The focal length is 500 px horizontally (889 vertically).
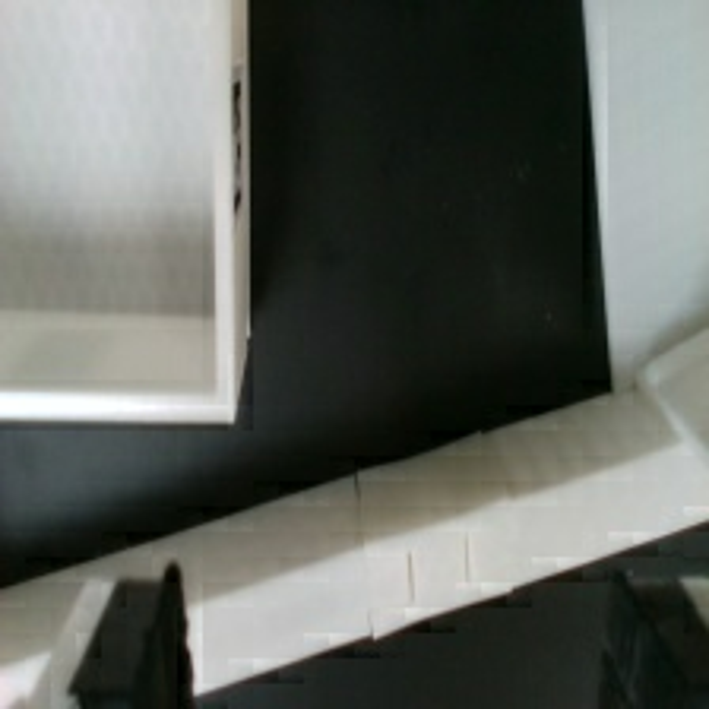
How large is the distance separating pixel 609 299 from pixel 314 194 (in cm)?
11.6

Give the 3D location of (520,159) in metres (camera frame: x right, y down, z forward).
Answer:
(0.058, -0.038, 0.180)

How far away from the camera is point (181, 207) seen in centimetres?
16.9

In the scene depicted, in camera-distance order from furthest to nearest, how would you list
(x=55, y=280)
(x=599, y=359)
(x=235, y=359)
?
1. (x=599, y=359)
2. (x=55, y=280)
3. (x=235, y=359)

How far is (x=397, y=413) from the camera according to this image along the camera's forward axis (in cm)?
19.5

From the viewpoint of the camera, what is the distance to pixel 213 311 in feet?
0.580

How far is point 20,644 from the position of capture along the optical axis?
0.568 feet

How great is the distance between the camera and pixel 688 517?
185 mm

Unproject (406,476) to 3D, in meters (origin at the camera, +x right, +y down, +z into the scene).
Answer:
(0.018, 0.028, 0.193)

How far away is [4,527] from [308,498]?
112mm

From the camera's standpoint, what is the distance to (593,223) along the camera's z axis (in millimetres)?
188

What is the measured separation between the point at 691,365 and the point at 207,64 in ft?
0.624

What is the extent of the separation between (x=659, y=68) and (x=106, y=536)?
0.226 metres

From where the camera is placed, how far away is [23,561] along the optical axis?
7.43 inches

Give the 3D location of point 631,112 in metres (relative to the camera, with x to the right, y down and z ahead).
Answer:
(0.098, -0.048, 0.181)

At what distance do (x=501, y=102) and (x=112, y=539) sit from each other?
170mm

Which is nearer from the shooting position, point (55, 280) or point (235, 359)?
point (235, 359)

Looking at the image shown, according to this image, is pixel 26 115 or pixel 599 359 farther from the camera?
pixel 599 359

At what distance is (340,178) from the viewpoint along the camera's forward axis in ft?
0.574

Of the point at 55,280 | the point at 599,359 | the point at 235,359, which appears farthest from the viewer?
the point at 599,359

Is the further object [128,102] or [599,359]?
[599,359]

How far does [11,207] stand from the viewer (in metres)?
0.164

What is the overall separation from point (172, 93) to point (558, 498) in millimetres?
152
